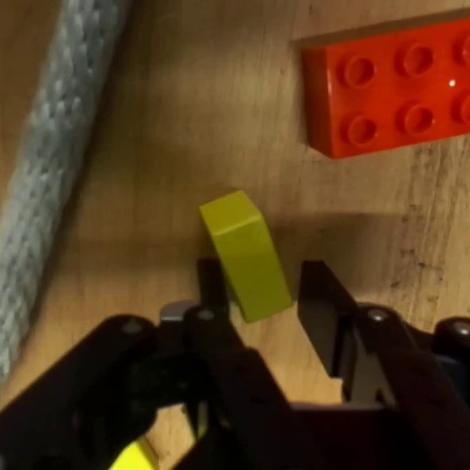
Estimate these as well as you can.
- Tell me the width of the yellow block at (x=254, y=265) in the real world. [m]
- ~0.017 m
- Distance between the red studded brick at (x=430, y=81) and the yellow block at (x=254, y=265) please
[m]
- ~0.071 m
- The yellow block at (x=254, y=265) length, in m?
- ~0.041 m
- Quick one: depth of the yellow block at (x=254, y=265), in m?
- ~0.150 m
